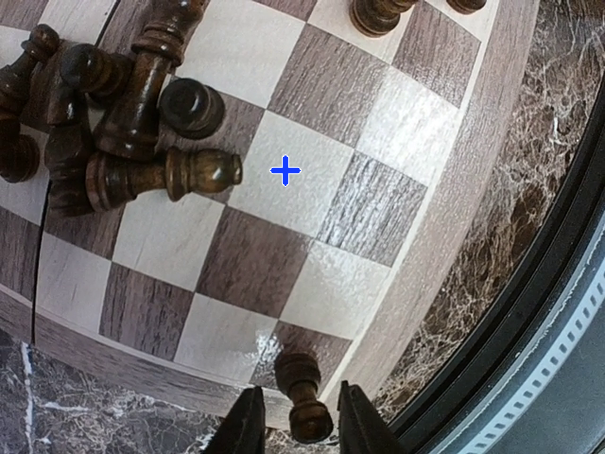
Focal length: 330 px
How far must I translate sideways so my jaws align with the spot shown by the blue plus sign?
5 millimeters to the left

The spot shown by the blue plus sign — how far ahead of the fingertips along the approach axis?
31 millimeters

